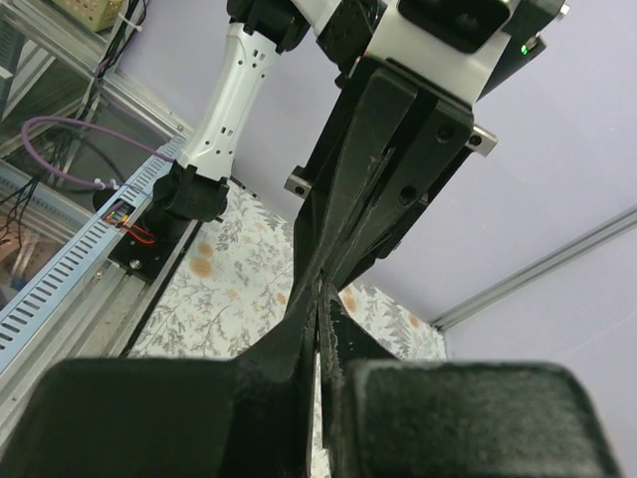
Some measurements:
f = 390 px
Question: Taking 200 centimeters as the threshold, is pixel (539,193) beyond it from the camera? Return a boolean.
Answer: false

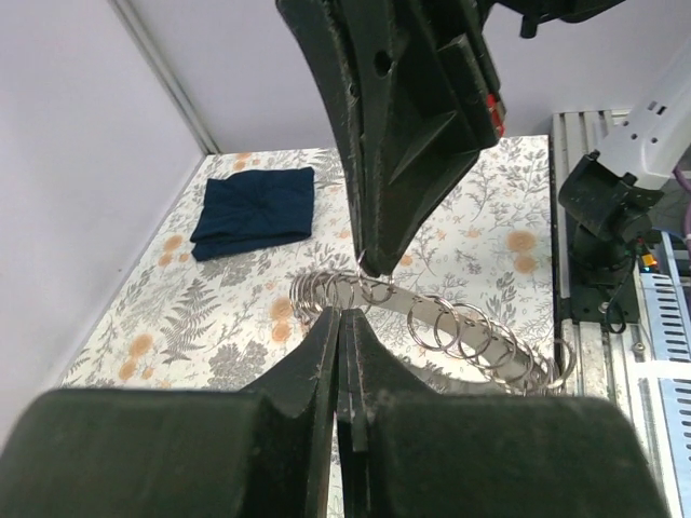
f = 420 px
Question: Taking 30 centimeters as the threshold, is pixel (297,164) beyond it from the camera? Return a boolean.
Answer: true

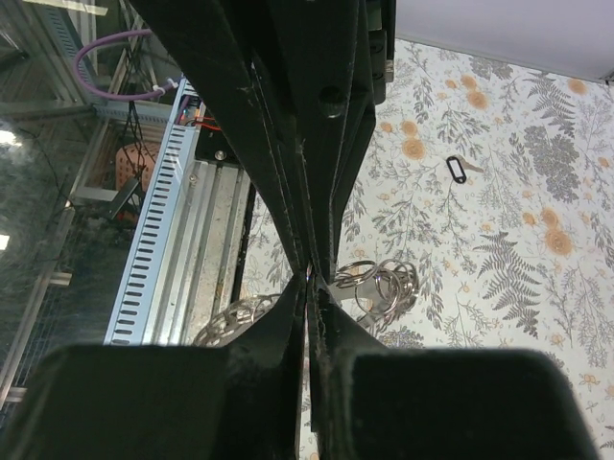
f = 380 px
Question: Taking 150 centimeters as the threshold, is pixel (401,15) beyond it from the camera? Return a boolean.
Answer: false

